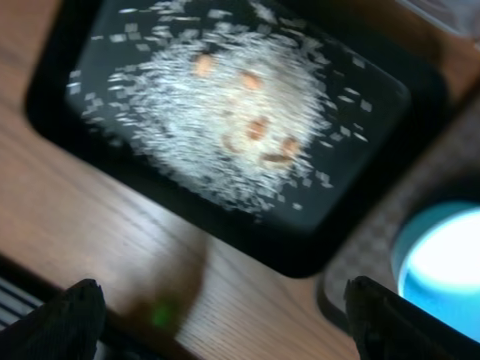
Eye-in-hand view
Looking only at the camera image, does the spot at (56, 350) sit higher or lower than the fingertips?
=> Lower
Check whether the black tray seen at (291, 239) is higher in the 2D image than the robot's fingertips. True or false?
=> True
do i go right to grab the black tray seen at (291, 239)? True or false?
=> True
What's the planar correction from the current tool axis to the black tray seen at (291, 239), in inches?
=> right: 2.5, down: 4.2
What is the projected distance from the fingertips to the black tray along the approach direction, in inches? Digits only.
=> 6.8
